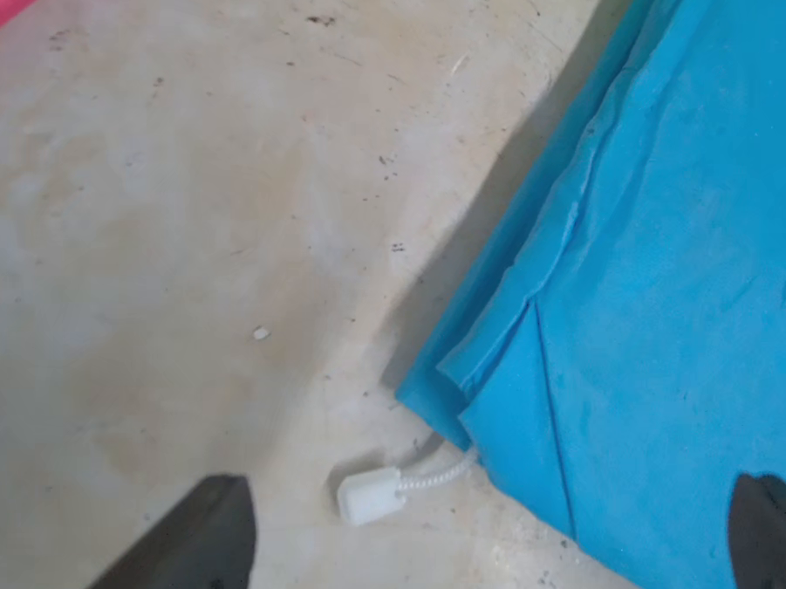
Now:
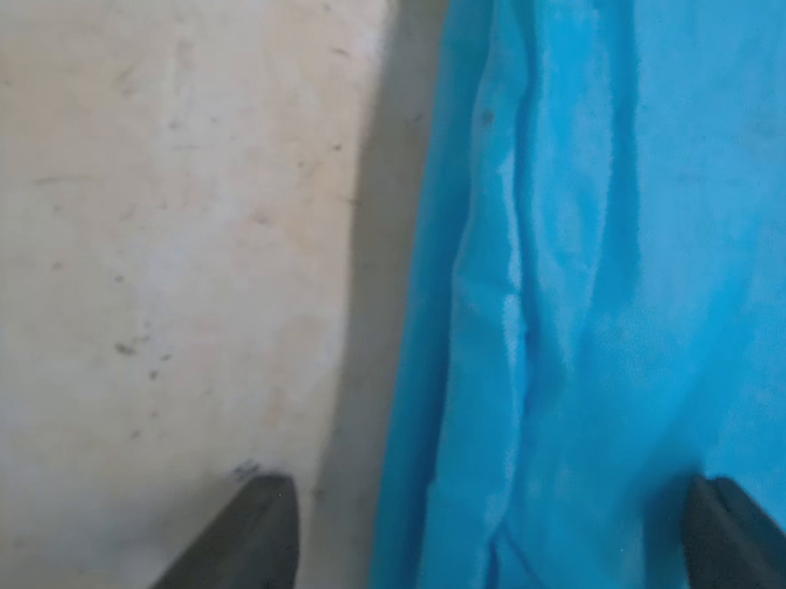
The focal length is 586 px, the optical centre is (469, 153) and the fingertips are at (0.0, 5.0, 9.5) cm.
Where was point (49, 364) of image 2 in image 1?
[351, 147]
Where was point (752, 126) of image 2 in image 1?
[692, 194]
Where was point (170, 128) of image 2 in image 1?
[446, 85]
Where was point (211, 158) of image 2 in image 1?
[454, 105]
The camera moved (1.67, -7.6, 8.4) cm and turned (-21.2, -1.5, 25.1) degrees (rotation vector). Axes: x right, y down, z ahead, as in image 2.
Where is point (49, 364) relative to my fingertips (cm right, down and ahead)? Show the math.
Same point in image 1: (351, 147)
Lens distortion: small
Corrected for the turn = (351, 147) rotated by (21.2, 1.5, -25.1) degrees = (320, -21)
Parallax in y = -21 − 364 = -385 px
Pixels from centre = -21 − 153 = -174 px
Depth = (focal length × move down − pixels from centre × move ahead) ÷ parallax = (586 × (-7.6) − (-174) × 8.4) ÷ (-385) = (-4453.6 − (-1461.6)) ÷ (-385) = -2992 ÷ (-385) = 7.8 cm
Right of the camera ≈ -5.6 cm
Down from the camera ≈ 2.6 cm
Offset = (right, down, depth) − fingertips = (-5.6, 2.6, 7.8) − (0.0, 5.0, 9.5) = (-5.6, -2.4, -1.7) cm
Between the fingers? no
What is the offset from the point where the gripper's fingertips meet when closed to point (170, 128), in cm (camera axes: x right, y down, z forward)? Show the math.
Same point in image 1: (446, 85)
Lens distortion: small
Corrected for the turn = (446, 85) rotated by (21.2, 1.5, -25.1) degrees = (379, -132)
Parallax in y = -132 − 128 = -260 px
Pixels from centre = -132 − 153 = -285 px
Depth = (focal length × move down − pixels from centre × move ahead) ÷ parallax = (586 × (-7.6) − (-285) × 8.4) ÷ (-260) = (-4453.6 − (-2394)) ÷ (-260) = -2059.6 ÷ (-260) = 7.9 cm
Right of the camera = (x − centre x) × depth ÷ focal length = (170 − 469) × 7.9 ÷ 586 = -4.0 cm
Down from the camera = (y − centre y) × depth ÷ focal length = (128 − 153) × 7.9 ÷ 586 = -0.3 cm
Offset = (right, down, depth) − fingertips = (-4.0, -0.3, 7.9) − (0.0, 5.0, 9.5) = (-4.0, -5.3, -1.6) cm
Between the fingers? no
